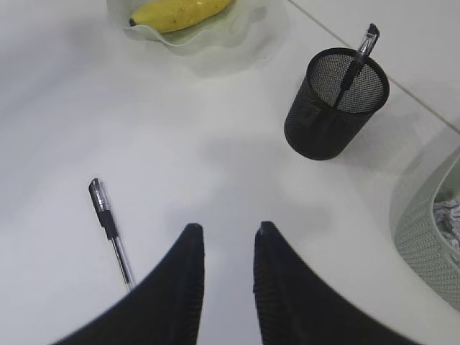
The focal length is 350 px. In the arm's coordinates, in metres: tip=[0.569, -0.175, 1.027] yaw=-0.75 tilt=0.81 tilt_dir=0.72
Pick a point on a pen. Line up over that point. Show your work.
Pen: at (99, 199)
Spot straight below the gripper: (199, 276)
Error right in the image ~ -0.104 m
Error up in the image ~ 0.078 m
Image right, in the arm's axes = (cos(yaw), sin(yaw)) = (cos(-0.75), sin(-0.75)) = (0.732, -0.682)
Image up, in the arm's axes = (-sin(yaw), cos(yaw)) = (0.682, 0.732)
Move = error right * image right + error up * image up = -0.104 * (0.732, -0.682) + 0.078 * (0.682, 0.732) = (-0.023, 0.128) m
Goal = tip + move = (0.569, -0.175) + (-0.023, 0.128) = (0.546, -0.047) m
Distance to move = sqrt((-0.023)**2 + 0.128**2) = 0.130 m
Lined up before moving (within 0.02 m)? 0.130 >= 0.02, so no
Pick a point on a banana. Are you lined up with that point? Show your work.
Banana: at (167, 16)
Spot straight below the gripper: (199, 276)
Error right in the image ~ -0.045 m
Error up in the image ~ 0.320 m
Image right, in the arm's axes = (cos(yaw), sin(yaw)) = (cos(-0.75), sin(-0.75)) = (0.732, -0.682)
Image up, in the arm's axes = (-sin(yaw), cos(yaw)) = (0.682, 0.732)
Move = error right * image right + error up * image up = -0.045 * (0.732, -0.682) + 0.320 * (0.682, 0.732) = (0.185, 0.265) m
Goal = tip + move = (0.569, -0.175) + (0.185, 0.265) = (0.754, 0.090) m
Distance to move = sqrt(0.185**2 + 0.265**2) = 0.323 m
Lined up (within 0.02 m)? 0.323 >= 0.02, so no
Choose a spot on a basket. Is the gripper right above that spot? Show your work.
Basket: at (422, 246)
Spot straight below the gripper: (199, 276)
Error right in the image ~ 0.202 m
Error up in the image ~ 0.021 m
Image right, in the arm's axes = (cos(yaw), sin(yaw)) = (cos(-0.75), sin(-0.75)) = (0.732, -0.682)
Image up, in the arm's axes = (-sin(yaw), cos(yaw)) = (0.682, 0.732)
Move = error right * image right + error up * image up = 0.202 * (0.732, -0.682) + 0.021 * (0.682, 0.732) = (0.162, -0.122) m
Goal = tip + move = (0.569, -0.175) + (0.162, -0.122) = (0.731, -0.297) m
Distance to move = sqrt(0.162**2 + (-0.122)**2) = 0.203 m
Lined up (within 0.02 m)? 0.203 >= 0.02, so no
